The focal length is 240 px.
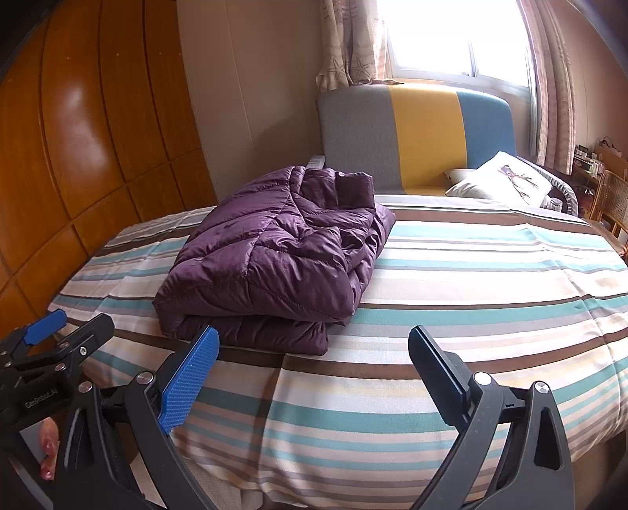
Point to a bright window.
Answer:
[455, 39]

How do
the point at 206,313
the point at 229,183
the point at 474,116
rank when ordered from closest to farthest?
the point at 206,313
the point at 474,116
the point at 229,183

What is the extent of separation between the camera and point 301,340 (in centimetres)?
19.0

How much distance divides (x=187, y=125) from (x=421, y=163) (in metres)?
1.511

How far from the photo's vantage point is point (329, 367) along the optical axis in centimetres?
19.2

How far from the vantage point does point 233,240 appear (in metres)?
0.206

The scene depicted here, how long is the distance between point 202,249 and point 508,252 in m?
0.405

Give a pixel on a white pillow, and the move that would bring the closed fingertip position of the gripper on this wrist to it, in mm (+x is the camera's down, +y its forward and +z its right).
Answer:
[502, 179], offset (-350, 531, 709)

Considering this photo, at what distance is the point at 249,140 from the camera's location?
4.951 ft

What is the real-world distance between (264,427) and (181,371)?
0.394 feet

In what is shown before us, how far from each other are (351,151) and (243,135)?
851mm

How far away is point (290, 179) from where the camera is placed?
0.980ft

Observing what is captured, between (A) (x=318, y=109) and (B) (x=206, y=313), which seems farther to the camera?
(A) (x=318, y=109)

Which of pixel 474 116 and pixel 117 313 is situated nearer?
pixel 117 313

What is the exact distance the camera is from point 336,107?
1048 mm

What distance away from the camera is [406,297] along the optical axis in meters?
0.245

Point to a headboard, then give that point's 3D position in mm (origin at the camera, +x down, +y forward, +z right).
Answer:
[416, 133], at (-645, 1009, 517)

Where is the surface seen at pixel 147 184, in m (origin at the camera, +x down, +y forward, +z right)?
(-0.441, 1.081, -0.937)

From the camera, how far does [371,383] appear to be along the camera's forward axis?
0.570 feet

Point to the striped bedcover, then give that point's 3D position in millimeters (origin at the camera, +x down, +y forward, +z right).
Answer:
(471, 275), at (16, 253, 195)

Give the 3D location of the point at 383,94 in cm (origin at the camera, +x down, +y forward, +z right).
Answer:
(-84.8, 96.9, 35.5)
